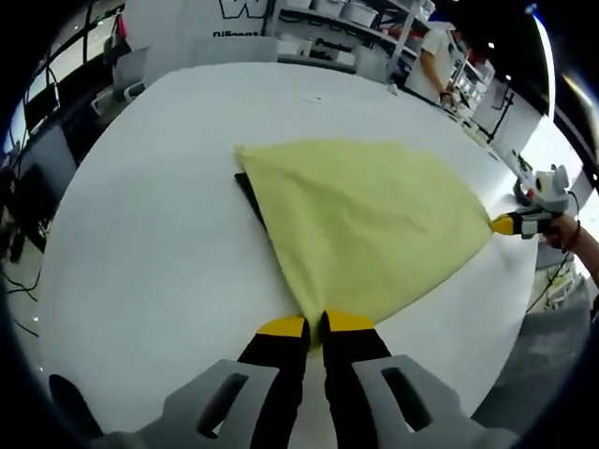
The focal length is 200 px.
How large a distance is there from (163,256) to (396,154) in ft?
1.074

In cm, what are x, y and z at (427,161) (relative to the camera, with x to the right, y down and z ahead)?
(22.8, -11.6, 30.1)

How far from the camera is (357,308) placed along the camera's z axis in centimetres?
12.5

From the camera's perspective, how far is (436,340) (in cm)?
11.8

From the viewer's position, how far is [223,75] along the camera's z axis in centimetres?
45.7

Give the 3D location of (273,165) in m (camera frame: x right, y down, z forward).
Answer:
(-0.031, -0.061, 0.197)

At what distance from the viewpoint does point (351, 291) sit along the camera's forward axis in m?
0.132

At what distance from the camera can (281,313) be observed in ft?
0.397

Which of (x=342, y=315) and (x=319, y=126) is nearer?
(x=342, y=315)

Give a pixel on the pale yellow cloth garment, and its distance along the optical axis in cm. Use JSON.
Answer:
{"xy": [365, 220], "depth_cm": 17.0}

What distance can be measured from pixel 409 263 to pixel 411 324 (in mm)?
53

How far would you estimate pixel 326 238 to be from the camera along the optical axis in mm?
152

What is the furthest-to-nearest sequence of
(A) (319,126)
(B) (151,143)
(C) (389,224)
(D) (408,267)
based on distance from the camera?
(A) (319,126) > (B) (151,143) > (C) (389,224) > (D) (408,267)

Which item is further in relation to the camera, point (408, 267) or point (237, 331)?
point (408, 267)

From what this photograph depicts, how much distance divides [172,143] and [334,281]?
0.257 meters

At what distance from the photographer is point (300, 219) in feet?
0.518

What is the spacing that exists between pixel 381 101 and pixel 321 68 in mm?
473

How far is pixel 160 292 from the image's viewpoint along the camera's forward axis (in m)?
0.109
